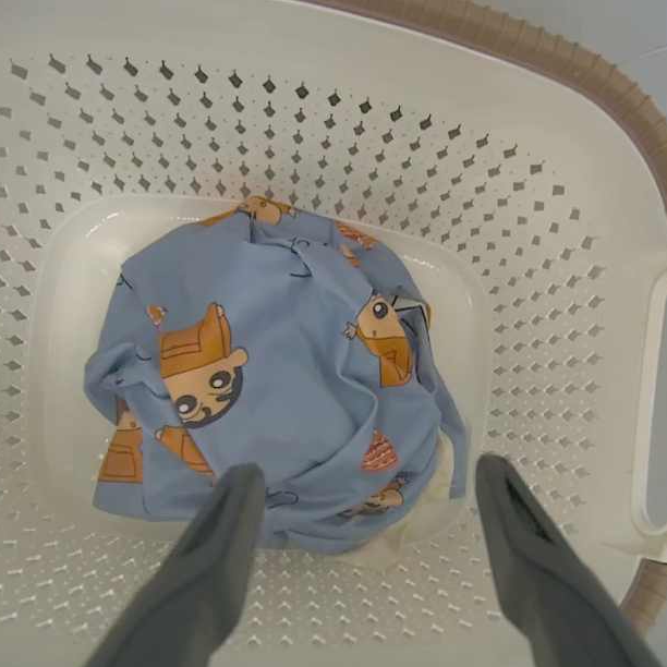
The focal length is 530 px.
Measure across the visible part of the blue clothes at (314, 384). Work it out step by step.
Actual size ~ 19.4 cm
Opposite edges: (100, 337), (460, 416)
Size in the image = sqrt((460 - 100)**2 + (416 - 337)**2) = 369 px
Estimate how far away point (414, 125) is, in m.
0.215
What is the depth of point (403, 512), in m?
0.275
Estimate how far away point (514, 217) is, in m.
0.252
